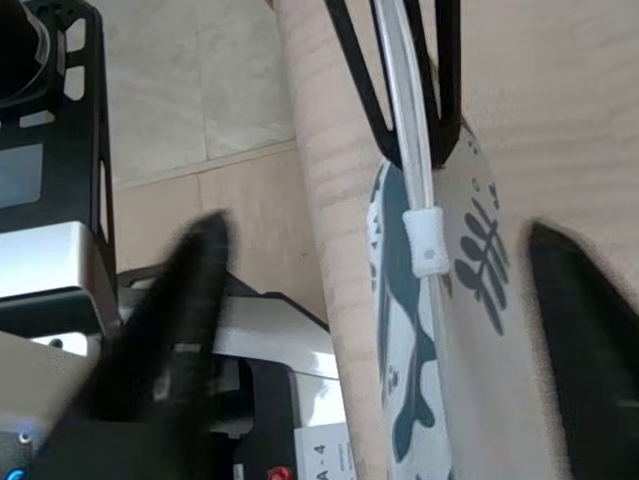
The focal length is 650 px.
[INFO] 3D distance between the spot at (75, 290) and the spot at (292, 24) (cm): 26.5
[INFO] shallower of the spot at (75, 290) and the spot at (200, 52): spot at (75, 290)
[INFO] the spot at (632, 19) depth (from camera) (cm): 28.5
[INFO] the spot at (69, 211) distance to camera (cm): 50.3
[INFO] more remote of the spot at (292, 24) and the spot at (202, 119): spot at (202, 119)
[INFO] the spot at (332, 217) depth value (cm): 28.0
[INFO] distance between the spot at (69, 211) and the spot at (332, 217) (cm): 30.0
